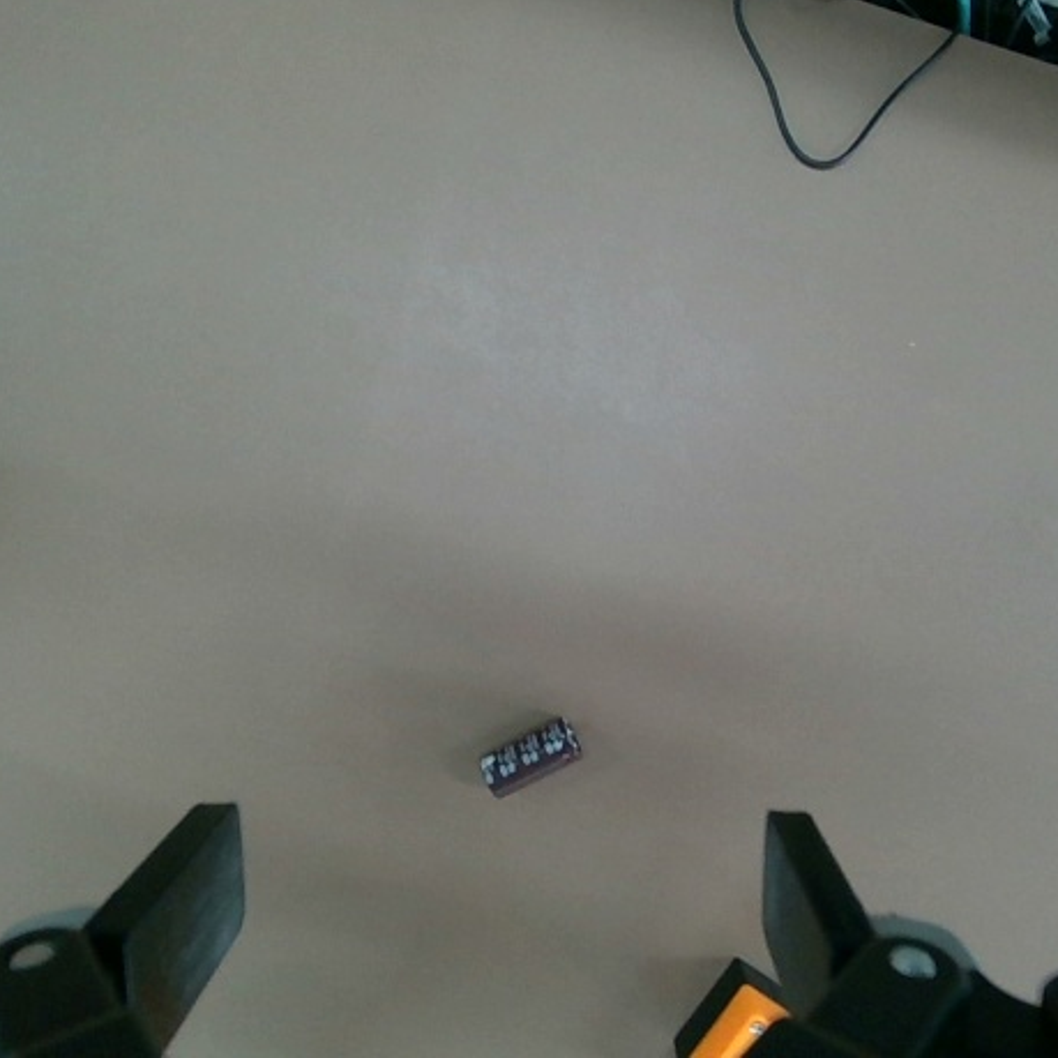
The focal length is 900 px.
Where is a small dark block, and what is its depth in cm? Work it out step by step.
Position in the image: (529, 757)
Opposite edges: (482, 780), (575, 733)
Span in pixels = √((575 - 482)² + (780 - 733)²) = 104 px
True span ≈ 6.7 cm
Depth = focal length · true span / span in pixels = 900 · 6.7 / 104 = 58.0 cm
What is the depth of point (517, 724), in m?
0.597
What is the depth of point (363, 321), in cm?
57.6
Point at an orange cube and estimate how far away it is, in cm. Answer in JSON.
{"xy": [734, 1022], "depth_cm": 56.7}
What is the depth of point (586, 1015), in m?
0.613
